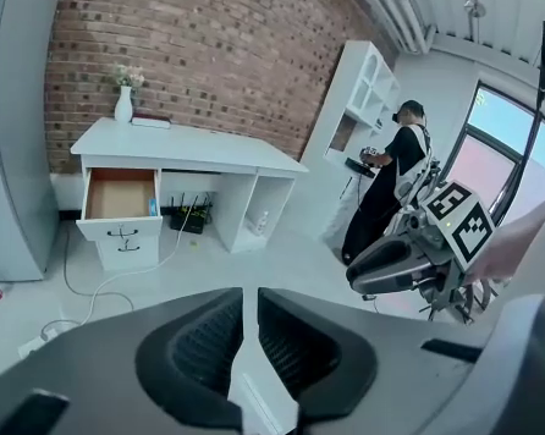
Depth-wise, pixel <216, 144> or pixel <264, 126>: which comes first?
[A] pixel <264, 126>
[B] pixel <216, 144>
B
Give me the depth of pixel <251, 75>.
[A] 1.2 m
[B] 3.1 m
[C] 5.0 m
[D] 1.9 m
A
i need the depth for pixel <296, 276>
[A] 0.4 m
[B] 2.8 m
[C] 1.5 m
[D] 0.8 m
C
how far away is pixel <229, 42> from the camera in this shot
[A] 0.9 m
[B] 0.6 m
A
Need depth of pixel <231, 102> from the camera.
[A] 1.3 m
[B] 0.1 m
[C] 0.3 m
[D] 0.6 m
A
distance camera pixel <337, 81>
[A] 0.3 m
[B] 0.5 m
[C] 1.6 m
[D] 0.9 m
C
